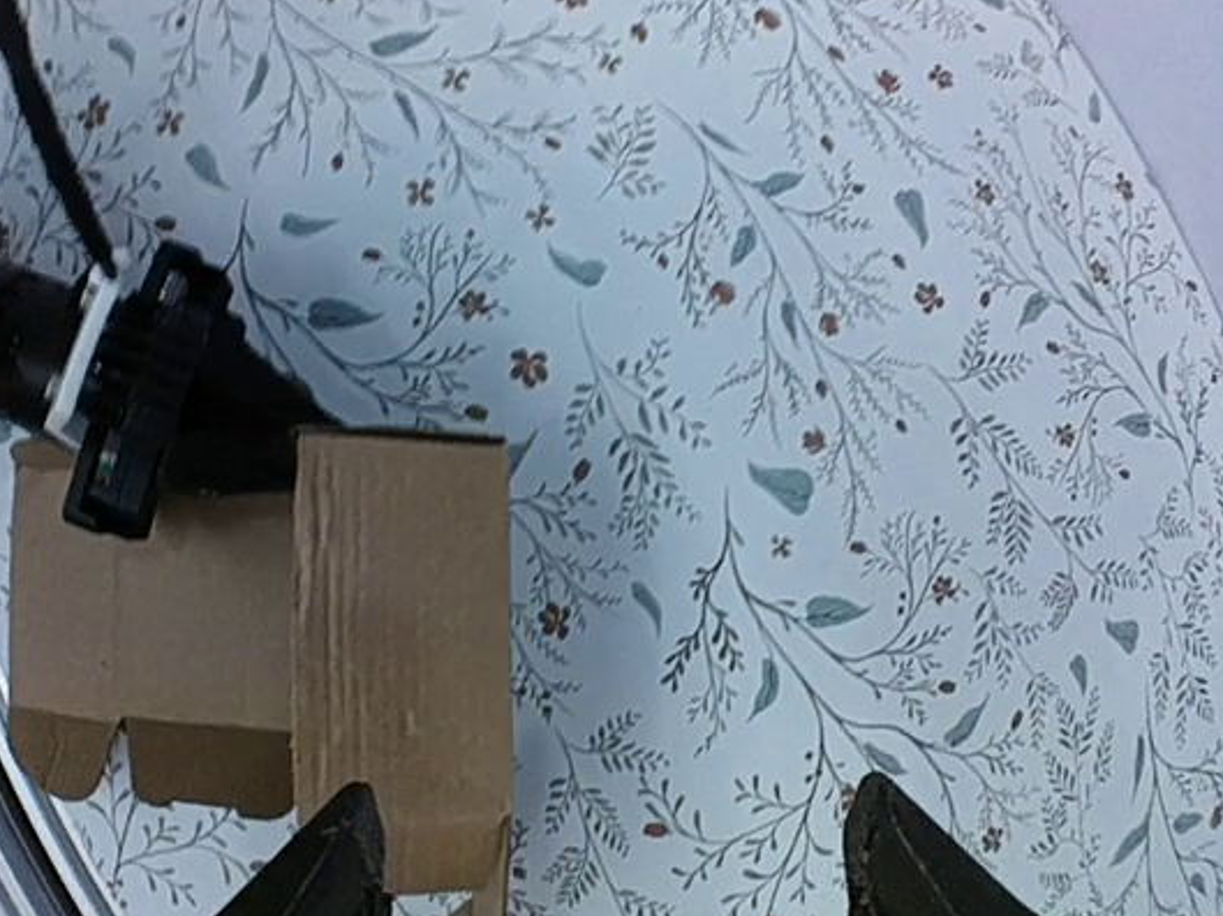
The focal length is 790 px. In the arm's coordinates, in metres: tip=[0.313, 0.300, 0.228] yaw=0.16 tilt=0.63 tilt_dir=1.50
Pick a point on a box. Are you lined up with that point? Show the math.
Box: pixel (331, 653)
Going straight down, the gripper lands at: (522, 645)
Gap right in the picture ≈ -0.055 m
Gap up in the picture ≈ 0.011 m
Picture right, in the arm's axes = (cos(yaw), sin(yaw)) = (cos(0.16), sin(0.16)) = (0.987, 0.159)
Picture up, in the arm's axes = (-sin(yaw), cos(yaw)) = (-0.159, 0.987)
Move = gap right × picture right + gap up × picture up = -0.055 × (0.987, 0.159) + 0.011 × (-0.159, 0.987) = (-0.056, 0.002) m
Target = tip + move = (0.313, 0.300) + (-0.056, 0.002) = (0.257, 0.302) m
Distance to move = √((-0.056)² + 0.002²) = 0.056 m
Lined up (within 0.02 m)? 0.056 ≥ 0.02, so no
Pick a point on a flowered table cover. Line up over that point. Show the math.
Flowered table cover: pixel (717, 183)
Going straight down, the gripper lands at: (522, 645)
Gap right in the picture ≈ 0.092 m
Gap up in the picture ≈ 0.206 m
Picture right, in the arm's axes = (cos(yaw), sin(yaw)) = (cos(0.16), sin(0.16)) = (0.987, 0.159)
Picture up, in the arm's axes = (-sin(yaw), cos(yaw)) = (-0.159, 0.987)
Move = gap right × picture right + gap up × picture up = 0.092 × (0.987, 0.159) + 0.206 × (-0.159, 0.987) = (0.058, 0.218) m
Target = tip + move = (0.313, 0.300) + (0.058, 0.218) = (0.371, 0.518) m
Distance to move = √(0.058² + 0.218²) = 0.226 m
Lined up to begin with (within 0.02 m)? 0.226 ≥ 0.02, so no
